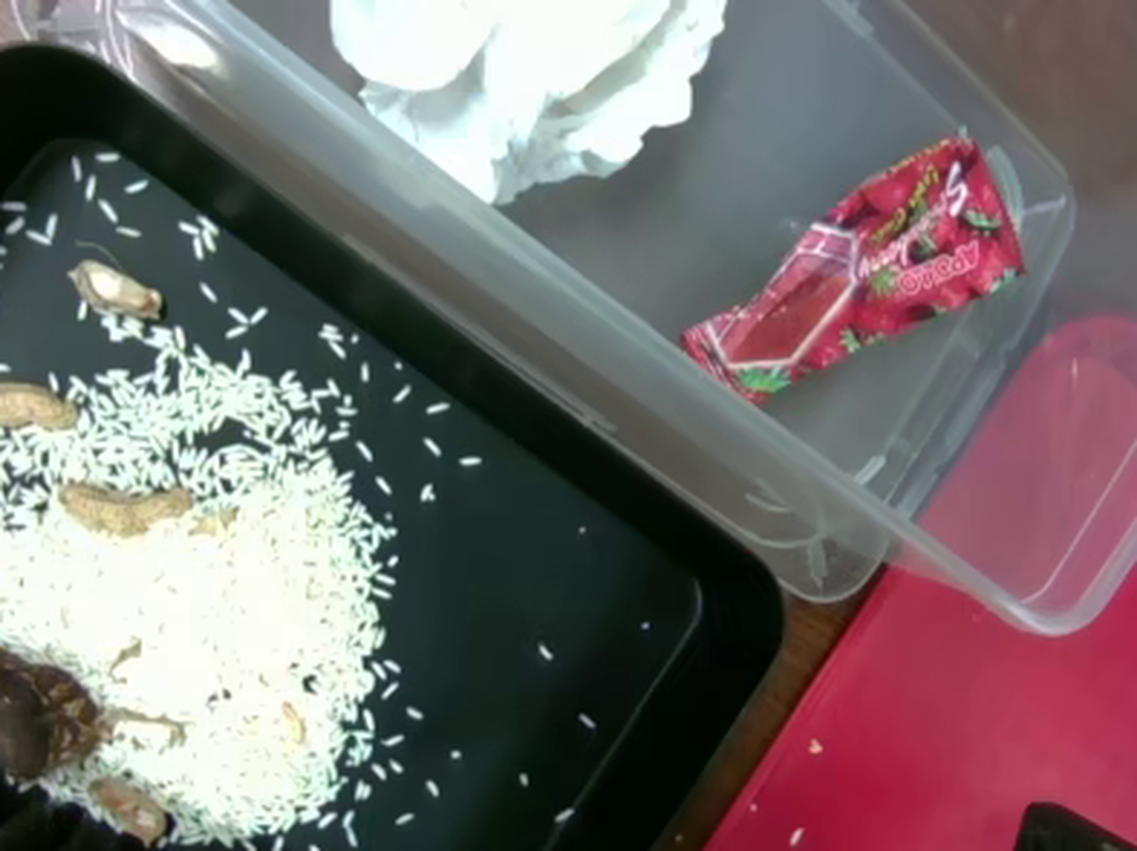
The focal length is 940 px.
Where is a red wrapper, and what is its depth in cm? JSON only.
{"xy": [910, 249], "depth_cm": 31.9}
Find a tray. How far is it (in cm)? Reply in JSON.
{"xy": [575, 610], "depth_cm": 31.4}
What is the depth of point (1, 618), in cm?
26.6
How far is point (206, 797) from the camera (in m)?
0.285
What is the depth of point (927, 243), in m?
0.321
